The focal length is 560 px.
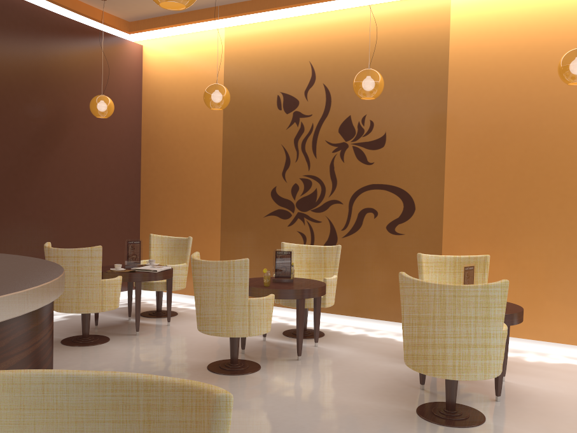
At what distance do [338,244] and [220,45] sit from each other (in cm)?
325

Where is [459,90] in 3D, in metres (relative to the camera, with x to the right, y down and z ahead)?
(1.91, -1.41, 6.28)

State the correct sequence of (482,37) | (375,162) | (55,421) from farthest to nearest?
1. (375,162)
2. (482,37)
3. (55,421)

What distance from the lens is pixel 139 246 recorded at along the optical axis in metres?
6.58

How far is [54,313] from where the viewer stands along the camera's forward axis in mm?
7171

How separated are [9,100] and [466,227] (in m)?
5.43

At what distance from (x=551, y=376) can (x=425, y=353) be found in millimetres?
1950

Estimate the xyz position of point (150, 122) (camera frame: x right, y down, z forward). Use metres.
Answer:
(-2.08, -1.41, 8.53)

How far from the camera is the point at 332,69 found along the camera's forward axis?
7.04m

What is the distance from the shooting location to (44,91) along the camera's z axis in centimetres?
706

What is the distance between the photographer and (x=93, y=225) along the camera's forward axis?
7.86 m

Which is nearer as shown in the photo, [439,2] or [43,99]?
[439,2]

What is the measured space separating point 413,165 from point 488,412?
321 centimetres

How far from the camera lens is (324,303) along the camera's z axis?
20.1ft

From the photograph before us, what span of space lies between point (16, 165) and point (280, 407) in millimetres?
4572

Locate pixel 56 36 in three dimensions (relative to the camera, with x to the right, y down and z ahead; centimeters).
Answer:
(-294, -227, 720)

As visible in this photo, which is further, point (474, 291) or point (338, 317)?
point (338, 317)

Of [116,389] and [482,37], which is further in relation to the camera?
[482,37]

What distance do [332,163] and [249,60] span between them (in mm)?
1901

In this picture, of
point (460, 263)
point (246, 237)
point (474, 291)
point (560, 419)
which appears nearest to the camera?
point (474, 291)

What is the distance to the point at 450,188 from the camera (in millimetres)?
6341

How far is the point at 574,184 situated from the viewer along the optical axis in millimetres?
5723

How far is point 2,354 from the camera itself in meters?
2.24
